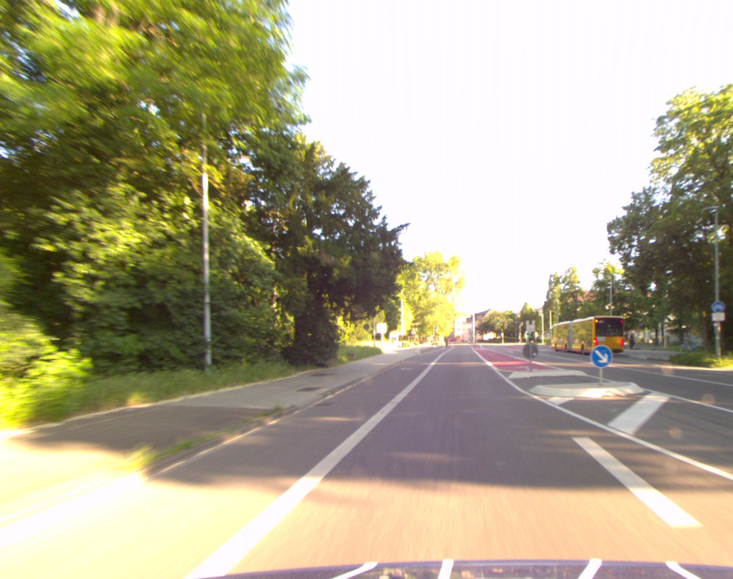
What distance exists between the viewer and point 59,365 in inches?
504

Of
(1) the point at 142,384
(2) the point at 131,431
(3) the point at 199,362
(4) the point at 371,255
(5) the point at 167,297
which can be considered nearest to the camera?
(2) the point at 131,431

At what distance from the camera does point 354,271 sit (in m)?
19.9

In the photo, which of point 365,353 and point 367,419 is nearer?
point 367,419

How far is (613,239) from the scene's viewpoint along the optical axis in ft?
97.7

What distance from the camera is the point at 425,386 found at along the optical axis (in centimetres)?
1498

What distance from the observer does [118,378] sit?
1177 cm

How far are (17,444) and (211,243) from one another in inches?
344

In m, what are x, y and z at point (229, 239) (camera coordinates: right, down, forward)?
(-4.43, -1.59, 16.42)

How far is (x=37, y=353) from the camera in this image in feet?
40.1

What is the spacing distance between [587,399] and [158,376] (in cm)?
1148

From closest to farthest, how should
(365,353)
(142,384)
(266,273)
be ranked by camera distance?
(142,384) → (266,273) → (365,353)

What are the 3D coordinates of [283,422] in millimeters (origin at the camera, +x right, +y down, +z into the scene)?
(-1704, 2887, 9657)

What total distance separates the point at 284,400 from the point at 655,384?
37.7 ft

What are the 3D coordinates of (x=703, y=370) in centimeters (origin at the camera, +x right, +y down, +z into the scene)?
(1661, 384, 1853)

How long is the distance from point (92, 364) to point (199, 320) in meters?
3.05

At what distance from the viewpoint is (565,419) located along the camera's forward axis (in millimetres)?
7771

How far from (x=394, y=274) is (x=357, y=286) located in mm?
4704

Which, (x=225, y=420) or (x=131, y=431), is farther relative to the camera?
(x=225, y=420)

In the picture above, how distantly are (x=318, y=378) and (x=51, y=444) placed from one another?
1105cm

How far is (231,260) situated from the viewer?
1589 cm

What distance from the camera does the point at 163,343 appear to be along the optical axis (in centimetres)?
1389

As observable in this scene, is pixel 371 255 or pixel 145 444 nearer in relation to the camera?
pixel 145 444
